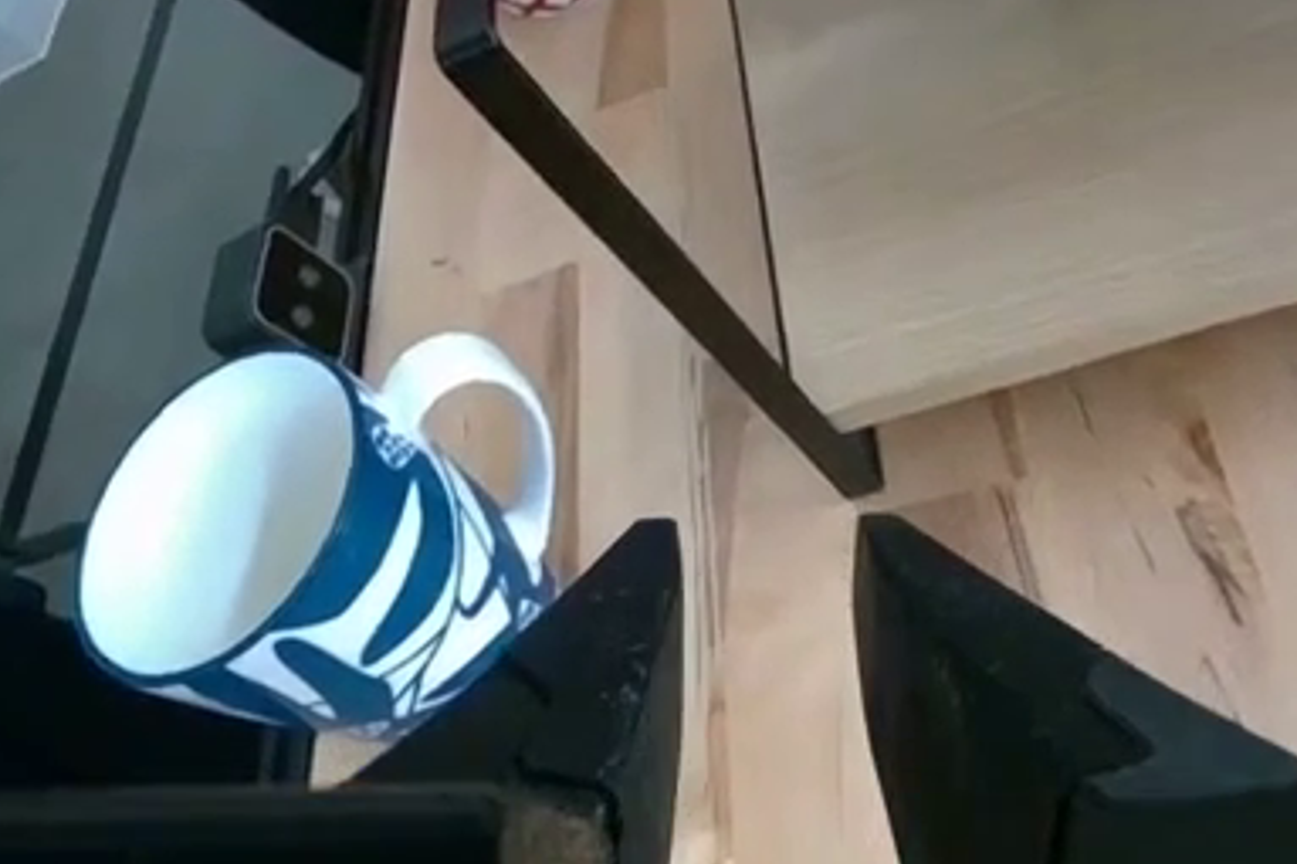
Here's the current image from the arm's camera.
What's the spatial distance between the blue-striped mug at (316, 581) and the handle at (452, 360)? Roughly 0.060 m.
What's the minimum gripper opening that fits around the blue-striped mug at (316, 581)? Just about 0.115 m.
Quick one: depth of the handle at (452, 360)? It's 0.260 m away.
